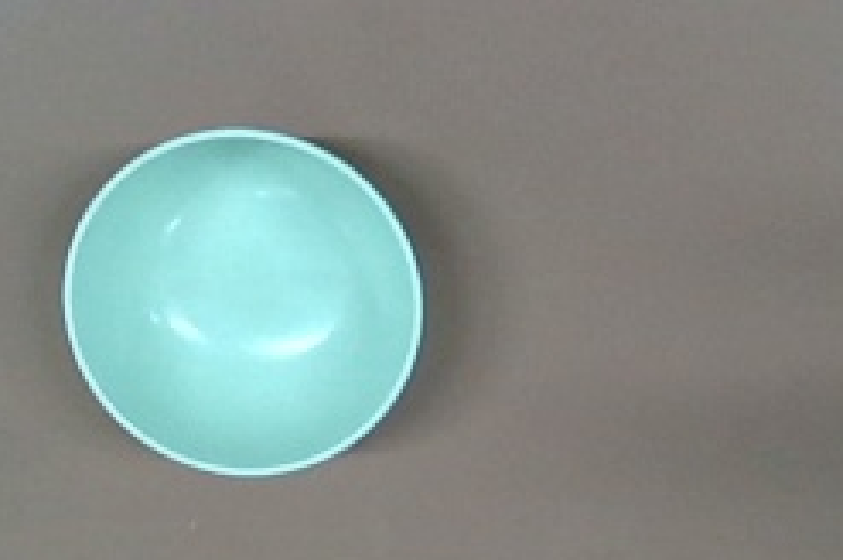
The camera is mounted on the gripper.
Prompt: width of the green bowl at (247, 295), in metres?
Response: Somewhere near 0.136 metres.

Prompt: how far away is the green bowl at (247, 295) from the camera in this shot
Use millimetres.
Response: The green bowl at (247, 295) sits about 540 millimetres away.

